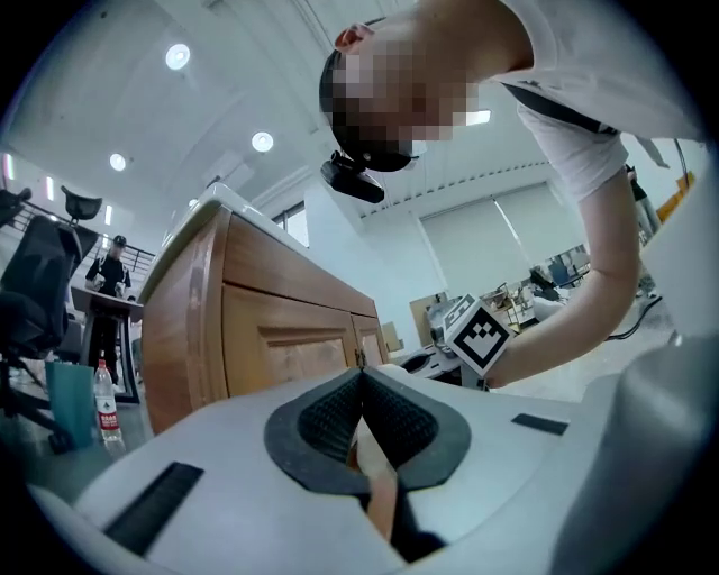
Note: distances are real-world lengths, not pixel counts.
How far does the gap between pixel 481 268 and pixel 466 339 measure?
3959 mm

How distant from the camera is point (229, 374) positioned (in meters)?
0.11

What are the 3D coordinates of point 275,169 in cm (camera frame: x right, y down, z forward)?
(-278.0, -382.7, 459.1)

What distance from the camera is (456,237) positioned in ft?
11.51

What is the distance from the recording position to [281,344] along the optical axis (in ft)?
0.56

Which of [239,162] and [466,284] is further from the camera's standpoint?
[239,162]

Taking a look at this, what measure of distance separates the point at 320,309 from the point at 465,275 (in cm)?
380.4

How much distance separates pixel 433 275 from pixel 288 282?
11.483ft

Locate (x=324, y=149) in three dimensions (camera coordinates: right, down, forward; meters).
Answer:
(-0.527, -1.971, 2.053)

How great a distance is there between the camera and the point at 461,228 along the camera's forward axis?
11.529ft

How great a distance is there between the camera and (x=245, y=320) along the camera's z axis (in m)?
0.14

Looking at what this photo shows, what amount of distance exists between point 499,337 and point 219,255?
29.6cm

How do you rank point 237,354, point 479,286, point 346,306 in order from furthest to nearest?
point 479,286 > point 346,306 > point 237,354

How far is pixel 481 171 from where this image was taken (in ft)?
10.00

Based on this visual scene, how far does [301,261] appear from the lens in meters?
0.26

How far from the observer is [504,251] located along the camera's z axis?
310.0 cm

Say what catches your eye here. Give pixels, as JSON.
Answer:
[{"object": "green cup", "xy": [71, 405]}, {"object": "bottle", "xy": [105, 399]}]

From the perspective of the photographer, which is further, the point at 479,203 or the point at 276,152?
the point at 276,152
